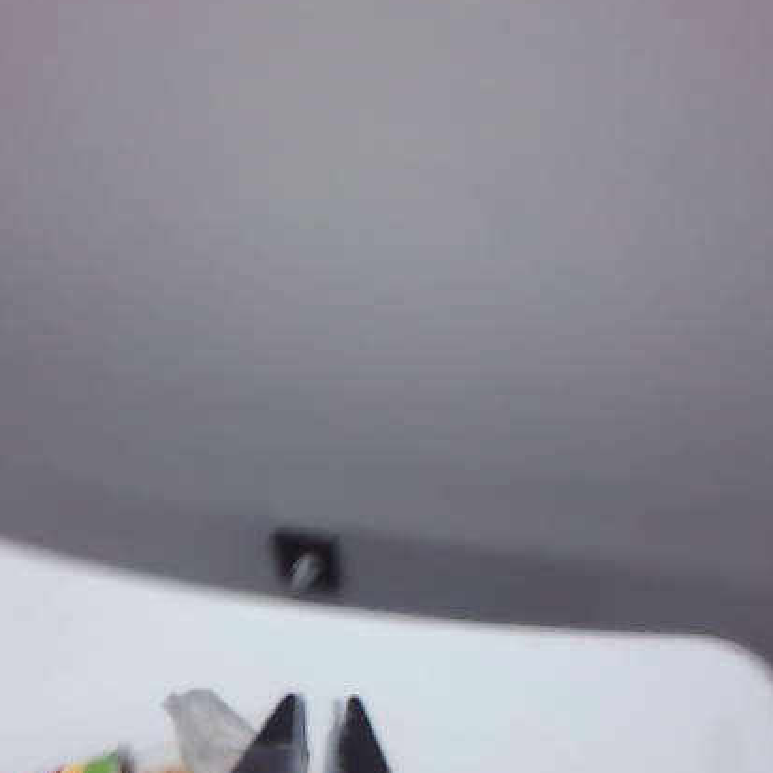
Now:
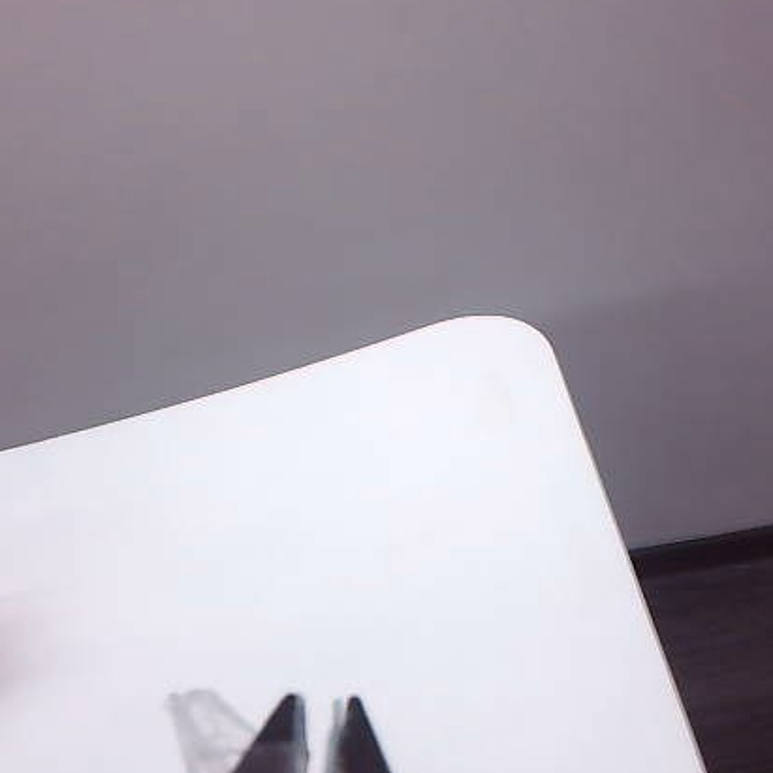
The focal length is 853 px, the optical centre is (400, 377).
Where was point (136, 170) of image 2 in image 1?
[460, 352]
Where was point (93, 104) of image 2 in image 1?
[446, 297]
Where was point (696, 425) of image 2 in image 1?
out of view
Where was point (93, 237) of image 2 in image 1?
[405, 389]
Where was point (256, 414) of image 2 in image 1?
[525, 661]
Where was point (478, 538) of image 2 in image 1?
out of view
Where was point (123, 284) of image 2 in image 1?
[414, 429]
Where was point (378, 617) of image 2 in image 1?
out of view
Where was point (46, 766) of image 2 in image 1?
out of view
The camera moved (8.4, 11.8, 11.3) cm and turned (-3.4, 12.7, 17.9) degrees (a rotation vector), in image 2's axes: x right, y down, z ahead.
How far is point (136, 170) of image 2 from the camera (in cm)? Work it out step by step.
In image 1: (460, 352)
Lens distortion: small
Without the rotation = (460, 352) rotated by (3.4, -12.7, -17.9) degrees = (254, 313)
Parallax in y = 313 − 170 = 143 px
Pixels from centre = 313 − 377 = -64 px
Depth = (focal length × move down − pixels from centre × move ahead) / parallax = (853 × 11.8 − (-64) × 11.3) / 143 = (10065.4 − (-723.2)) / 143 = 10788.6 / 143 = 75.4 cm
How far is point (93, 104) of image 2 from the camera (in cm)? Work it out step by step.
In image 1: (446, 297)
Lens distortion: small
Without the rotation = (446, 297) rotated by (3.4, -12.7, -17.9) degrees = (222, 264)
Parallax in y = 264 − 104 = 160 px
Pixels from centre = 264 − 377 = -113 px
Depth = (focal length × move down − pixels from centre × move ahead) / parallax = (853 × 11.8 − (-113) × 11.3) / 160 = (10065.4 − (-1276.9)) / 160 = 11342.3 / 160 = 70.9 cm
